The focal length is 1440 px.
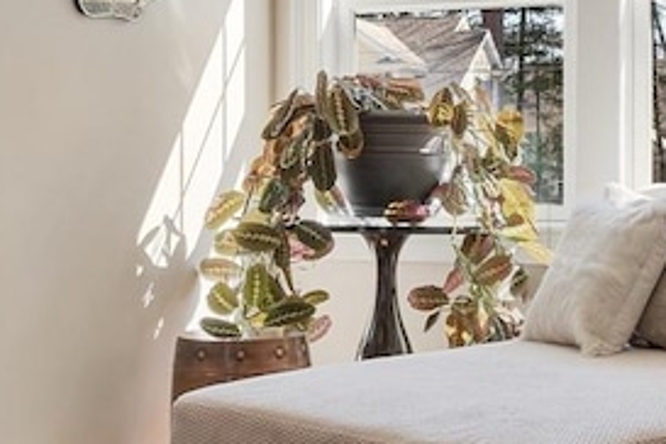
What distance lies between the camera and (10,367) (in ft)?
10.1

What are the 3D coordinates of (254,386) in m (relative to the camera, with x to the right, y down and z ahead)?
(-0.14, 0.29, 2.54)

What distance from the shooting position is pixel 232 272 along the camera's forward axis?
11.9ft

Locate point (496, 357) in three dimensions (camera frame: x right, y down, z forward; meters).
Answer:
(0.32, 0.26, 2.81)

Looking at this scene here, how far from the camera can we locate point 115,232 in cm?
344

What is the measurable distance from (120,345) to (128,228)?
282 mm

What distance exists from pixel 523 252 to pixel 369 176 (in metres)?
0.54

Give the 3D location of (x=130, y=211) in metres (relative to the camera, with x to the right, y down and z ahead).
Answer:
(-0.49, -0.03, 3.50)

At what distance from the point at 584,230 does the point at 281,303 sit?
2.66 ft

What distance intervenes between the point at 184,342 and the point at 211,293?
224mm

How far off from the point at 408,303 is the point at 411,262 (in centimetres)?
15

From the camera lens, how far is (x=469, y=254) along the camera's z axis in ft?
11.7

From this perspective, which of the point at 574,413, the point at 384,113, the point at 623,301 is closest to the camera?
the point at 574,413

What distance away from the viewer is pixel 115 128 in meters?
3.42

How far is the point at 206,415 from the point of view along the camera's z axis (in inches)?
97.4

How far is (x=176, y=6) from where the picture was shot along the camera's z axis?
12.0 ft

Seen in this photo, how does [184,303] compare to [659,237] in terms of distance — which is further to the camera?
[184,303]

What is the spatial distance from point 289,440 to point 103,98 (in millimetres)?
1309

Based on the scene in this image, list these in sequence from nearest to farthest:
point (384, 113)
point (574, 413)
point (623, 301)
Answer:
point (574, 413) < point (623, 301) < point (384, 113)

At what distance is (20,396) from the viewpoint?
3.11m

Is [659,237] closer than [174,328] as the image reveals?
Yes

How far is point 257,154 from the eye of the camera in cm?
417

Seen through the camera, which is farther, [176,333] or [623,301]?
[176,333]
